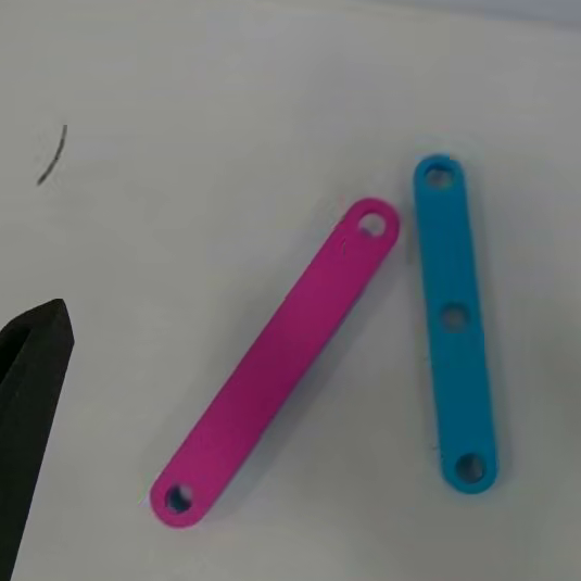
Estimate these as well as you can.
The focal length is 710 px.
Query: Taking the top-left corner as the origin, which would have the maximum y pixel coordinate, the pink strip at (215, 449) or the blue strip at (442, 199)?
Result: The pink strip
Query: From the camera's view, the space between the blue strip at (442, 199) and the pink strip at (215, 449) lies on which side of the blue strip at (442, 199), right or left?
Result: Left
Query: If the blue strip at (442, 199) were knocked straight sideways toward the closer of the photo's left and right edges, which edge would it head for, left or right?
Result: Right
